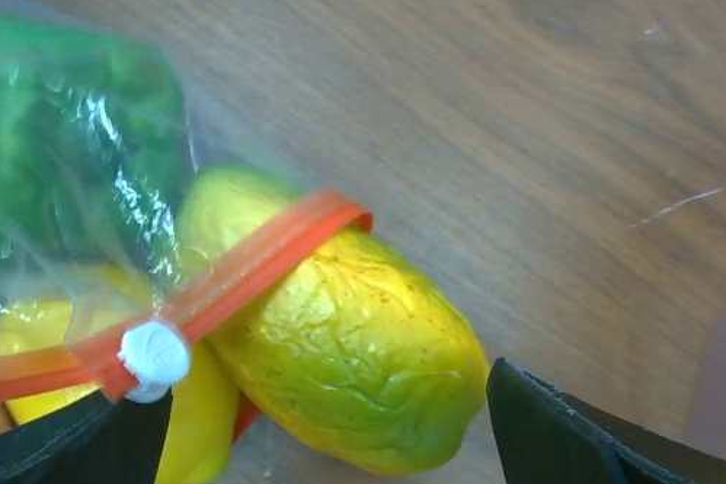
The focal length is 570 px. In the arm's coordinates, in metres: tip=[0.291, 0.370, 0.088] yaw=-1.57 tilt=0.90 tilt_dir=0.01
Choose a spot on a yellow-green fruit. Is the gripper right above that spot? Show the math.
Yellow-green fruit: at (351, 361)
Where the gripper would land: (327, 373)
Error right in the image ~ 0.006 m
Error up in the image ~ 0.003 m
Image right, in the arm's axes = (cos(yaw), sin(yaw)) = (cos(-1.57), sin(-1.57)) = (0.001, -1.000)
Image up, in the arm's axes = (-sin(yaw), cos(yaw)) = (1.000, 0.001)
Move = error right * image right + error up * image up = 0.006 * (0.001, -1.000) + 0.003 * (1.000, 0.001) = (0.003, -0.006) m
New position = tip + move = (0.291, 0.370) + (0.003, -0.006) = (0.294, 0.364) m
Length of the move = sqrt(0.003**2 + (-0.006)**2) = 0.007 m
Lined up (within 0.02 m)? 0.007 < 0.02, so yes
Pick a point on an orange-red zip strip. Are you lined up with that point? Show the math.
Orange-red zip strip: at (264, 260)
Where the gripper would land: (327, 373)
Error right in the image ~ -0.016 m
Error up in the image ~ 0.029 m
Image right, in the arm's axes = (cos(yaw), sin(yaw)) = (cos(-1.57), sin(-1.57)) = (0.001, -1.000)
Image up, in the arm's axes = (-sin(yaw), cos(yaw)) = (1.000, 0.001)
Move = error right * image right + error up * image up = -0.016 * (0.001, -1.000) + 0.029 * (1.000, 0.001) = (0.029, 0.016) m
New position = tip + move = (0.291, 0.370) + (0.029, 0.016) = (0.320, 0.386) m
Length of the move = sqrt(0.029**2 + 0.016**2) = 0.033 m
Lined up (within 0.02 m)? 0.033 >= 0.02, so no
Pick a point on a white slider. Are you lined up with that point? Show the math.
White slider: at (154, 359)
Where the gripper would land: (327, 373)
Error right in the image ~ -0.037 m
Error up in the image ~ 0.005 m
Image right, in the arm's axes = (cos(yaw), sin(yaw)) = (cos(-1.57), sin(-1.57)) = (0.001, -1.000)
Image up, in the arm's axes = (-sin(yaw), cos(yaw)) = (1.000, 0.001)
Move = error right * image right + error up * image up = -0.037 * (0.001, -1.000) + 0.005 * (1.000, 0.001) = (0.005, 0.037) m
New position = tip + move = (0.291, 0.370) + (0.005, 0.037) = (0.296, 0.407) m
Length of the move = sqrt(0.005**2 + 0.037**2) = 0.037 m
Lined up (within 0.02 m)? 0.037 >= 0.02, so no
